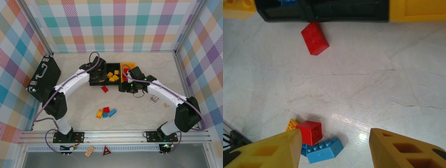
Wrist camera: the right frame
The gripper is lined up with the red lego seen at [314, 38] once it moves 33 millimetres left and 39 millimetres up.
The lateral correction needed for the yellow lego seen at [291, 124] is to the left.
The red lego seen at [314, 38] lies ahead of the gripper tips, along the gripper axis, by 174 millimetres.
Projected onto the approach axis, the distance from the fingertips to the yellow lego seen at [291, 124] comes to 149 millimetres.
